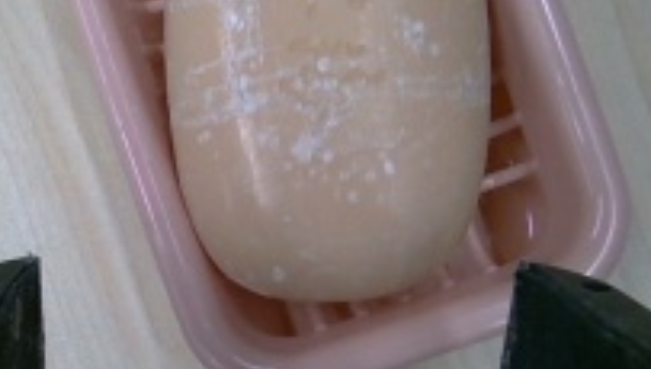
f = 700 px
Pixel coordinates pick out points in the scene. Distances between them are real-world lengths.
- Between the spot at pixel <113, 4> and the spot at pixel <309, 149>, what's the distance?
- 4.9 cm.
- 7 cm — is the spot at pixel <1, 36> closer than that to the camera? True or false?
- False.
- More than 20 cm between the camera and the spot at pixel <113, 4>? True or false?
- False.
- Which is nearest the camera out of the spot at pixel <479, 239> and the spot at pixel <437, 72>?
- The spot at pixel <437, 72>.
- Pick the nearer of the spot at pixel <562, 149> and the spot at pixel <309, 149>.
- The spot at pixel <309, 149>.
